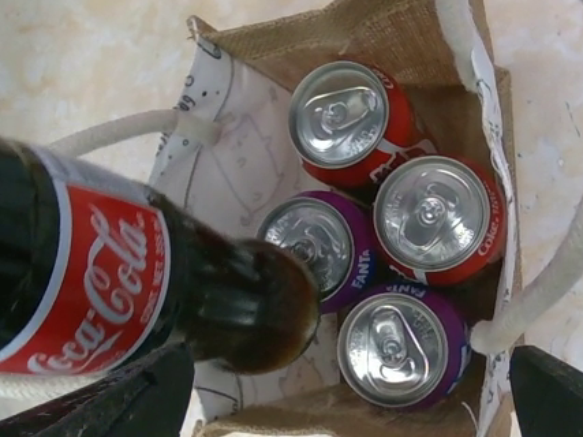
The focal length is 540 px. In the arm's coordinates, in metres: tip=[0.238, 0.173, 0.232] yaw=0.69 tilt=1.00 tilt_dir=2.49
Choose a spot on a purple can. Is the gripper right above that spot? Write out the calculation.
Purple can: pixel (318, 224)
Spot straight below the gripper: (430, 346)
Offset right in the picture ≈ -0.055 m
Offset up in the picture ≈ 0.059 m
Picture right, in the arm's axes = (cos(yaw), sin(yaw)) = (cos(0.69), sin(0.69)) = (0.771, 0.637)
Picture up, in the arm's axes = (-sin(yaw), cos(yaw)) = (-0.637, 0.771)
Move = offset right * picture right + offset up * picture up = -0.055 * (0.771, 0.637) + 0.059 * (-0.637, 0.771) = (-0.080, 0.010) m
New position = tip + move = (0.238, 0.173) + (-0.080, 0.010) = (0.158, 0.183) m
Distance to move = sqrt((-0.080)^2 + 0.010^2) = 0.081 m
Lined up (within 0.02 m)? 0.081 >= 0.02, so no
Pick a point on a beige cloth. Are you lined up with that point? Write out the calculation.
Beige cloth: pixel (382, 25)
Spot straight below the gripper: (430, 346)
Offset right in the picture ≈ -0.019 m
Offset up in the picture ≈ 0.150 m
Picture right, in the arm's axes = (cos(yaw), sin(yaw)) = (cos(0.69), sin(0.69)) = (0.771, 0.637)
Picture up, in the arm's axes = (-sin(yaw), cos(yaw)) = (-0.637, 0.771)
Move = offset right * picture right + offset up * picture up = -0.019 * (0.771, 0.637) + 0.150 * (-0.637, 0.771) = (-0.110, 0.104) m
New position = tip + move = (0.238, 0.173) + (-0.110, 0.104) = (0.128, 0.277) m
Distance to move = sqrt((-0.110)^2 + 0.104^2) = 0.151 m
Lined up (within 0.02 m)? 0.151 >= 0.02, so no
